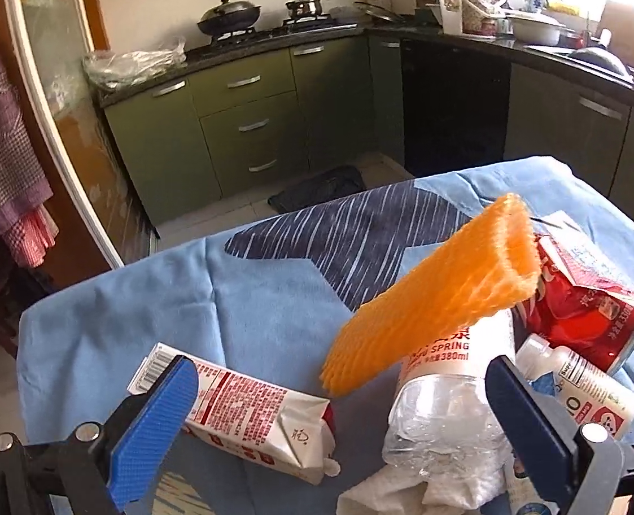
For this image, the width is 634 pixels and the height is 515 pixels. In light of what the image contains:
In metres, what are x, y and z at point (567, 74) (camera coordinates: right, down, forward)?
(0.621, -0.471, 0.616)

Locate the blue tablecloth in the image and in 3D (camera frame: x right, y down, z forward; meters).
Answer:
(129, 322), at (-0.166, 0.055, 0.269)

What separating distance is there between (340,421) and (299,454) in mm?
62

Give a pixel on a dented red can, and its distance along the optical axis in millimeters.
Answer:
[591, 305], 156 millimeters

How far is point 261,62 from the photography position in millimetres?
1368

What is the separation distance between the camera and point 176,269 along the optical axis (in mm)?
293

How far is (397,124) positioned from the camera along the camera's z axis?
61.18 inches

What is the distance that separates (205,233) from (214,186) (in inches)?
9.32

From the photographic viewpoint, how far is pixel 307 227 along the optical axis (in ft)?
1.01

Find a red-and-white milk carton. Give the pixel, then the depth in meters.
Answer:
(253,418), 0.150 meters

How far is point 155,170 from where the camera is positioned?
148.5 centimetres

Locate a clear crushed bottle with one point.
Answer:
(444, 402)

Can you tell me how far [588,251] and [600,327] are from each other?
0.15 m

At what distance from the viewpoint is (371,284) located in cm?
27.1

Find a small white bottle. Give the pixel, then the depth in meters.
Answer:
(585, 396), 0.127 meters

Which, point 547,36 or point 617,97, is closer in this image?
point 617,97

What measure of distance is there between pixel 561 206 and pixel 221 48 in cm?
165.1

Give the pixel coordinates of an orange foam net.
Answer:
(433, 293)

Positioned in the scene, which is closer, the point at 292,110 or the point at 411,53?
the point at 411,53

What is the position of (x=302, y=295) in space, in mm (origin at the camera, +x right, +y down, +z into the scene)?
(-12, 29, 272)

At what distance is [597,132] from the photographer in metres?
0.61

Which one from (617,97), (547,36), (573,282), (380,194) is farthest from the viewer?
(547,36)

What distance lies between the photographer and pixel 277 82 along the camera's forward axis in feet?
4.75
